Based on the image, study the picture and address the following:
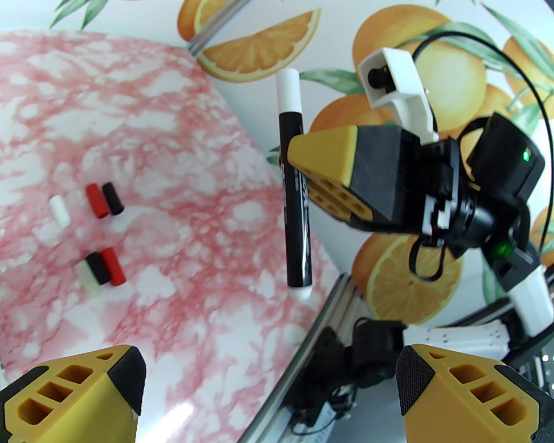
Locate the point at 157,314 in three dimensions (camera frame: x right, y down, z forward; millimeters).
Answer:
(-117, 97, 282)

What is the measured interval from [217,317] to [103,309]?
0.146m

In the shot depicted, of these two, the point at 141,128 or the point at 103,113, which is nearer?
the point at 103,113

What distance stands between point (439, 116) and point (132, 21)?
0.693 metres

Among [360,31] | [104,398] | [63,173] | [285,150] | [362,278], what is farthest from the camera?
[362,278]

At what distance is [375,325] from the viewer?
1.201 ft

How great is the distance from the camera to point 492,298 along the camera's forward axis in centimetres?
53.5

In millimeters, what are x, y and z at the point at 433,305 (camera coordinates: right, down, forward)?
(405, 203, 614)

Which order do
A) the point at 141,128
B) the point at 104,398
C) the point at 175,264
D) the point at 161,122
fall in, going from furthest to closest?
1. the point at 161,122
2. the point at 141,128
3. the point at 175,264
4. the point at 104,398

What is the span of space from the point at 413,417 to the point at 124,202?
341mm

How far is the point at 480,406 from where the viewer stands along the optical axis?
0.046 meters

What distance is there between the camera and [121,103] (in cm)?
38.4

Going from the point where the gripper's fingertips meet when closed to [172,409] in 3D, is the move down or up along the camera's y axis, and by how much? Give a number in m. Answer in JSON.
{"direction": "down", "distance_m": 0.139}

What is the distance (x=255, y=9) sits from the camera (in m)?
0.590

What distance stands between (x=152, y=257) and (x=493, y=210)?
354 mm

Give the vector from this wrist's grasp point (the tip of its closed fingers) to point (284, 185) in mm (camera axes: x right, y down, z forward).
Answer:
(14, -68, 80)

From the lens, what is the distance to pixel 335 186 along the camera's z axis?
0.164 metres

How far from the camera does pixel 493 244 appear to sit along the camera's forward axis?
8.09 inches

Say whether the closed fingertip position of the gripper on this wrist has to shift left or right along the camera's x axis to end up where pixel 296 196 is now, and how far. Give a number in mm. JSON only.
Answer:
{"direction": "right", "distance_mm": 21}

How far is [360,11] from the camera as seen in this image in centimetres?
49.4

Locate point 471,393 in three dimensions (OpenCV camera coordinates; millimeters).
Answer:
(56, 48, 54)

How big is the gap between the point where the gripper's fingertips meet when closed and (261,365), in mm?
294

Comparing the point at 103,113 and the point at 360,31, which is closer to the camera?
the point at 103,113

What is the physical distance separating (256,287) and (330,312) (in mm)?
197

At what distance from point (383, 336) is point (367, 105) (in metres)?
0.462

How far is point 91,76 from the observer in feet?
1.157

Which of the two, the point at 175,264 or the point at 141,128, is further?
the point at 141,128
